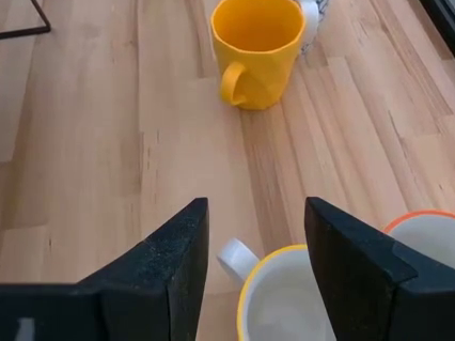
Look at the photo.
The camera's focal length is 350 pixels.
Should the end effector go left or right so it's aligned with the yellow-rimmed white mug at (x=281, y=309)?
It's right for the yellow-rimmed white mug at (x=281, y=309).
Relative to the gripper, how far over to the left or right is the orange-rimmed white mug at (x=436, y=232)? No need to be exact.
It's 125 millimeters right.
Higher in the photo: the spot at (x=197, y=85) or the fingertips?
The spot at (x=197, y=85) is higher in the photo.
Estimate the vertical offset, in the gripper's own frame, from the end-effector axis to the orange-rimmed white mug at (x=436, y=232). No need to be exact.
You need 75 millimeters down.
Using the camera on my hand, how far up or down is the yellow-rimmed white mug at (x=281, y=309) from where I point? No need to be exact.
I'd say 139 millimeters down.
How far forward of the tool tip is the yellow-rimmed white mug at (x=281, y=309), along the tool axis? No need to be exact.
96 millimeters along the approach axis.
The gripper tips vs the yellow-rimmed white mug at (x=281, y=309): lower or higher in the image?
In the image, the gripper tips appear higher than the yellow-rimmed white mug at (x=281, y=309).
